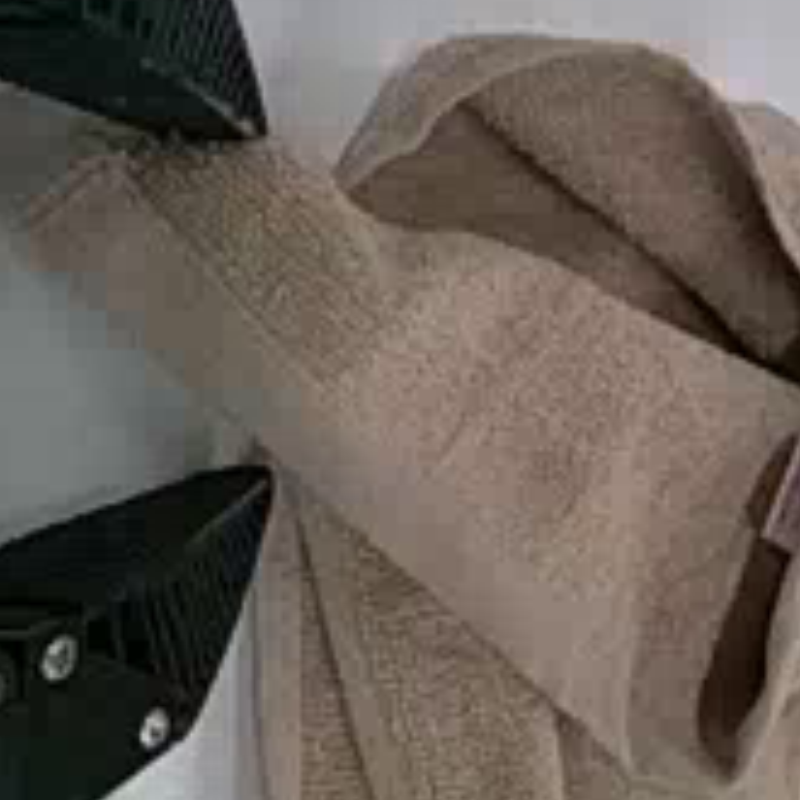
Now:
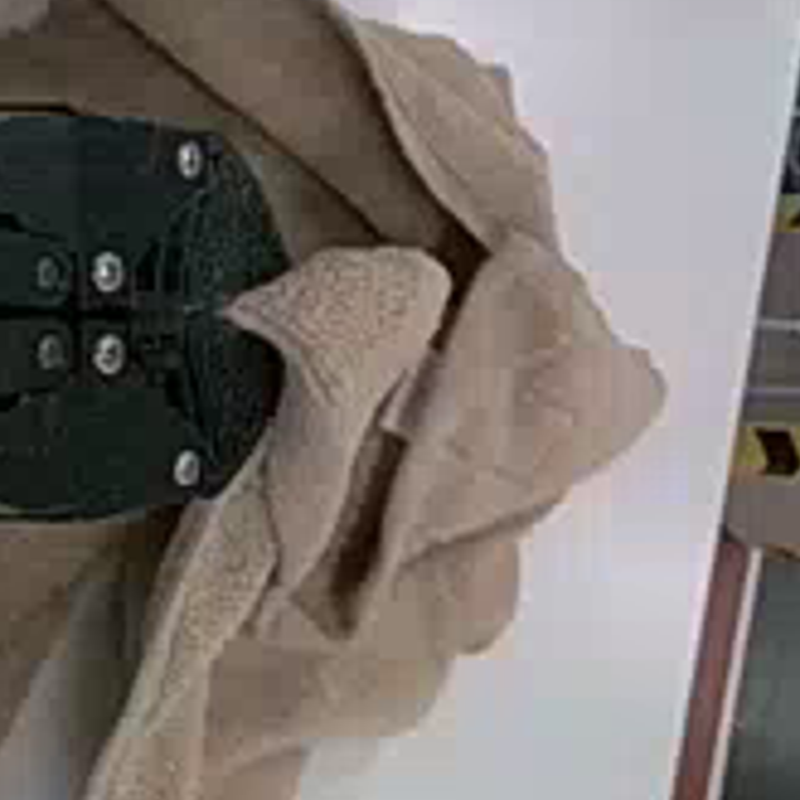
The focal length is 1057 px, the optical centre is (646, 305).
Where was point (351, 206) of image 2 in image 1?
[705, 303]
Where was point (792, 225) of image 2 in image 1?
out of view
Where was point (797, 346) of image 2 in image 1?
out of view
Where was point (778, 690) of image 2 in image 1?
out of view
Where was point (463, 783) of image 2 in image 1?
out of view
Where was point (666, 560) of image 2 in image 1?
out of view
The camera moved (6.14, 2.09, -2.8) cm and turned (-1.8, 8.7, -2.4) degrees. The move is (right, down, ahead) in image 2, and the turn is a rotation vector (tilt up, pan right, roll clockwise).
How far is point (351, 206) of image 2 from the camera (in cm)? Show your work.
In image 1: (705, 303)
Lens distortion: small
With the camera's turn undone = (705, 303) rotated by (1.8, -8.7, 2.4) degrees = (545, 269)
Parallax in x = 545 - 351 = 194 px
Pixels from centre = 545 - 646 = -101 px
Depth = (focal length * move right - pixels from centre * move ahead) / parallax = (1057 * 6.14 - (-101) * (-2.8)) / 194 = (6489.98 - 282.8) / 194 = 6207.18 / 194 = 32.0 cm
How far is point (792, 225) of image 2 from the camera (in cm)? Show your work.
In image 1: out of view, so can't triangulate
Estimated depth ~ 270.0 cm
